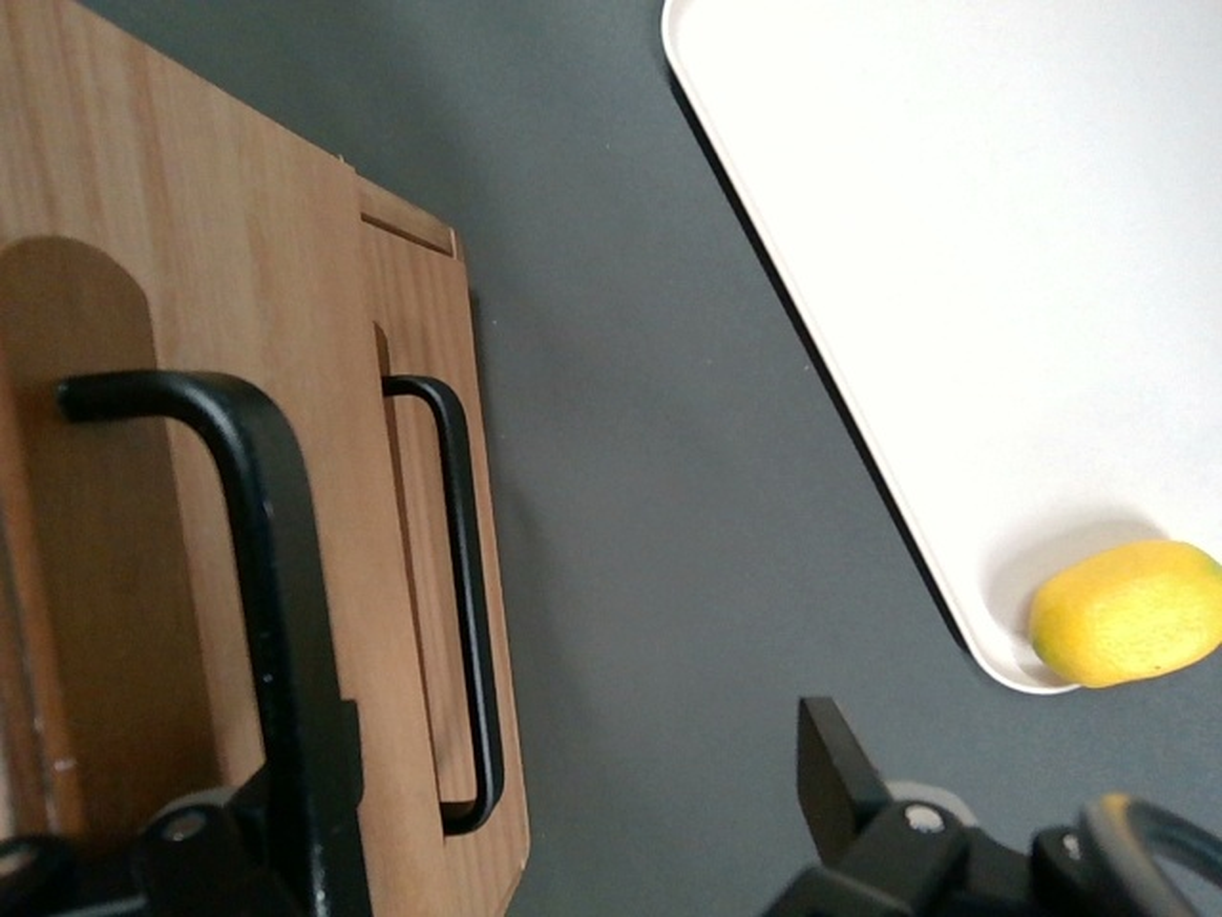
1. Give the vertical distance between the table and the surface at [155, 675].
about 265 millimetres
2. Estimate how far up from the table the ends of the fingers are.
about 229 millimetres
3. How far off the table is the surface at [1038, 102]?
about 0 millimetres
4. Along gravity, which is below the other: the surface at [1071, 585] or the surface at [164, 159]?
the surface at [1071, 585]
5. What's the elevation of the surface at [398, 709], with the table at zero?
about 170 millimetres
